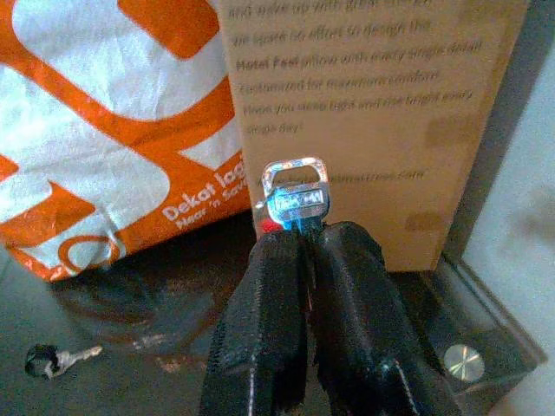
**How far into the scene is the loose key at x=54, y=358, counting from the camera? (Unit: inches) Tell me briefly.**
Approximately 12.2 inches.

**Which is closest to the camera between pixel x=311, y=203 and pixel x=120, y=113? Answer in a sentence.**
Pixel x=311, y=203 is closer.

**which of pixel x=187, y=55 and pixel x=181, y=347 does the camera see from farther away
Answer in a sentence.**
It's pixel x=181, y=347.

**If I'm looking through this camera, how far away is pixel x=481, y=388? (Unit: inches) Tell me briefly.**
Roughly 10.9 inches.

